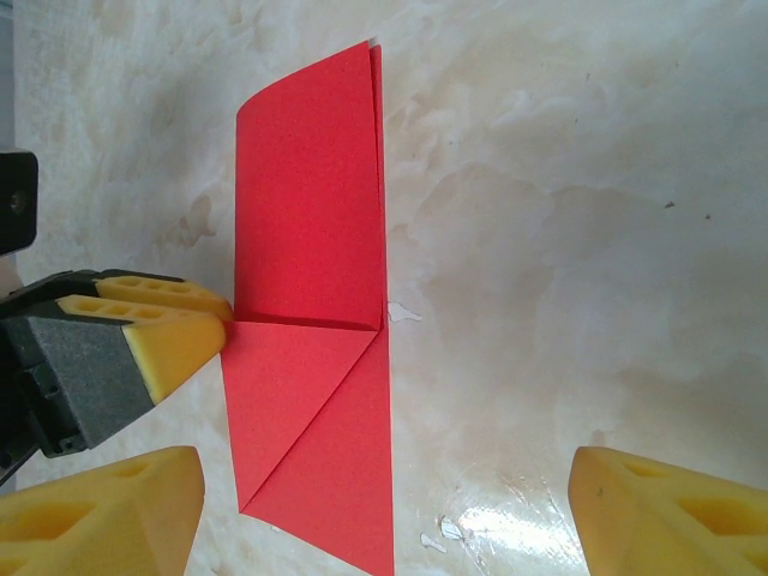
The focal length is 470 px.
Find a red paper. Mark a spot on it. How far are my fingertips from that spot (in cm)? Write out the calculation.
Where the fingertips would meet: pixel (387, 471), depth ≈ 9.3 cm
Red paper: pixel (305, 359), depth ≈ 19.8 cm
Ahead = object depth - fingertip depth = 19.8 - 9.3 = 10.5 cm
Right of the fingertips ≈ -3.4 cm
Down from the fingertips ≈ -0.8 cm
Distance = √(ahead² + right² + down²) = √(10.5² + (-3.4)² + (-0.8)²) = 11.1 cm
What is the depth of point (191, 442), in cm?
27.4
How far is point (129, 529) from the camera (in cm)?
6.9
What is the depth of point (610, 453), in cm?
8.5
